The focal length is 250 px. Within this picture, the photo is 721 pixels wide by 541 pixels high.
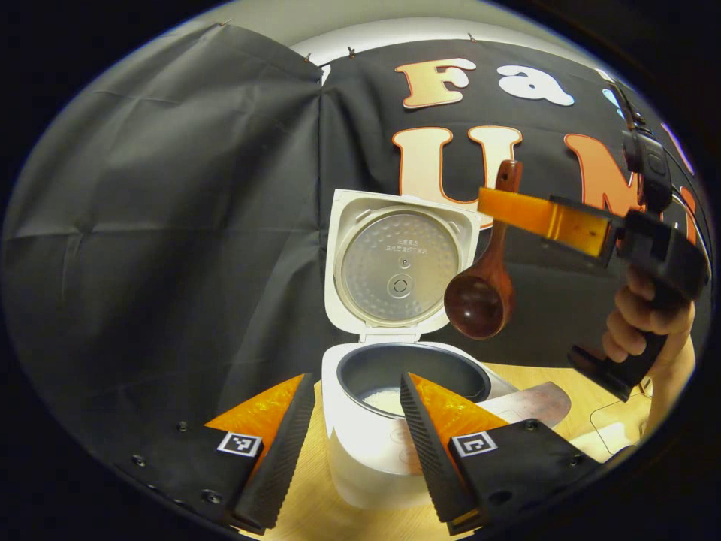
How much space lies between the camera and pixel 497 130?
1.418ft

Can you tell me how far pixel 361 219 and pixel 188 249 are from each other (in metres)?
0.411

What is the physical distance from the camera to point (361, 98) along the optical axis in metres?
0.673

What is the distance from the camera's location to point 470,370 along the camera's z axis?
1.018ft

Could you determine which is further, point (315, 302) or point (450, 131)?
point (315, 302)

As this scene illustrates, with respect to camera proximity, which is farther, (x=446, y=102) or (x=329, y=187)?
(x=329, y=187)

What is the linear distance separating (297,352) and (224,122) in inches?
31.72

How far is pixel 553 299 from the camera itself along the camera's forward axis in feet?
1.492

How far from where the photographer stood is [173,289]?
42.5cm

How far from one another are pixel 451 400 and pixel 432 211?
32.0cm

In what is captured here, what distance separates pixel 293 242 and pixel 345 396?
1.804 feet

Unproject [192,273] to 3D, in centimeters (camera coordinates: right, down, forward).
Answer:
(-39.3, 0.5, 46.4)

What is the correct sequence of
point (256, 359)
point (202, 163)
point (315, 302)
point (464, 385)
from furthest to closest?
1. point (315, 302)
2. point (256, 359)
3. point (202, 163)
4. point (464, 385)

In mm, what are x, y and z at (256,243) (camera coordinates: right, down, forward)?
(-279, -85, 600)

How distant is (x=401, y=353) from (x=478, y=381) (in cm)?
14.4

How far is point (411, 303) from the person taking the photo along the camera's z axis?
1.353ft

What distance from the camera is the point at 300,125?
684 millimetres

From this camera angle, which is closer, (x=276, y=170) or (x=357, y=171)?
(x=276, y=170)

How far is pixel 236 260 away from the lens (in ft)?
1.829

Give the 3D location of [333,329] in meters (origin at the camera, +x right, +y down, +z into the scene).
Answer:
(-0.089, 0.226, 0.783)

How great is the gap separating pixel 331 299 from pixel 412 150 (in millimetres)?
518

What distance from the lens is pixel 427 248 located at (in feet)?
1.247

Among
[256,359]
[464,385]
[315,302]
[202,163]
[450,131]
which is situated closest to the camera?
[464,385]
